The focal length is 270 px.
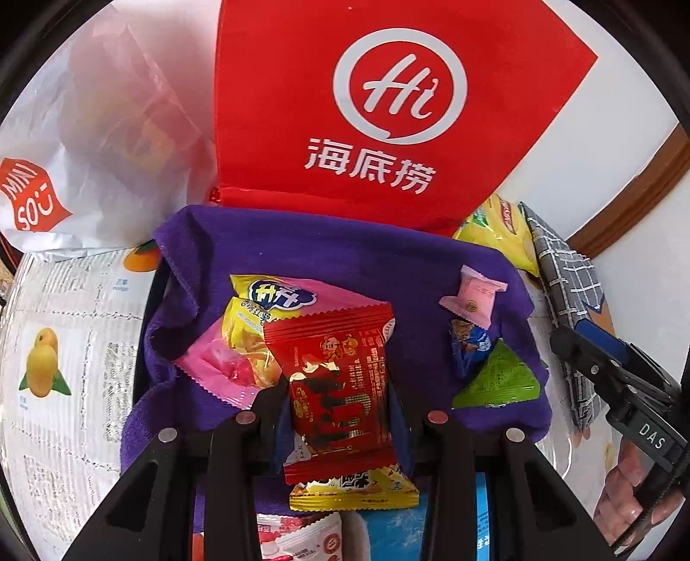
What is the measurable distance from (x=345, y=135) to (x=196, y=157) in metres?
0.13

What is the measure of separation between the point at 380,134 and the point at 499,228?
0.21 metres

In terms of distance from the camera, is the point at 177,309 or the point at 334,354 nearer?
the point at 334,354

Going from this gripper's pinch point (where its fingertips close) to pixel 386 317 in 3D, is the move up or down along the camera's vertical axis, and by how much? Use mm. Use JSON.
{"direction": "up", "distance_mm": 27}

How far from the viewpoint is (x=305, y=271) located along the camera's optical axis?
0.718 ft

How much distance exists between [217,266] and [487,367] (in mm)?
236

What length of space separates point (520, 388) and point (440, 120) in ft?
0.65

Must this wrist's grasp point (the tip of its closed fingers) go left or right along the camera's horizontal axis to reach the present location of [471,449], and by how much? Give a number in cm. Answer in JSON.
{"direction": "right", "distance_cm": 3.7}

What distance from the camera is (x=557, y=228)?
0.41 m

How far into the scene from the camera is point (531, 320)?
27.7cm

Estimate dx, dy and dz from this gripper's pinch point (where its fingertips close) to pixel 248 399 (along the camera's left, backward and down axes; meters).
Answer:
(0.056, -0.016, 0.026)

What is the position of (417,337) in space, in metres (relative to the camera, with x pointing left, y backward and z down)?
(-0.065, -0.217, 0.032)

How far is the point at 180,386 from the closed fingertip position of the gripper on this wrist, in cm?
10.7

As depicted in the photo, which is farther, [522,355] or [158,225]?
[522,355]

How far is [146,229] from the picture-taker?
17.4 cm

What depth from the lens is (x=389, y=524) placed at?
0.10 meters

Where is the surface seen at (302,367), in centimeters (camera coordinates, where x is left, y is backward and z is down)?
(1.4, -9.6, 2.5)

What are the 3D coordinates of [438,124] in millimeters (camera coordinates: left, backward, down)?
(-65, -139, -116)

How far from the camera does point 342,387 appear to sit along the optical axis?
0.311ft

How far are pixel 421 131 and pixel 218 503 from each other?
20.6cm

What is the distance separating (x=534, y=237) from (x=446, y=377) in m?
0.27

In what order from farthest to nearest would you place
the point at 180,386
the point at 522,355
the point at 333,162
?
the point at 522,355 > the point at 333,162 > the point at 180,386

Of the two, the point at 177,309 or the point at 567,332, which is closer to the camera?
the point at 567,332

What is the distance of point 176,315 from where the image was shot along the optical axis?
0.512ft

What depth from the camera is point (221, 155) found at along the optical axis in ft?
0.51

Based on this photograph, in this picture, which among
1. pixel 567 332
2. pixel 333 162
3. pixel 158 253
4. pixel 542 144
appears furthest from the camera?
pixel 542 144

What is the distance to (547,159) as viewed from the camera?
0.26 metres
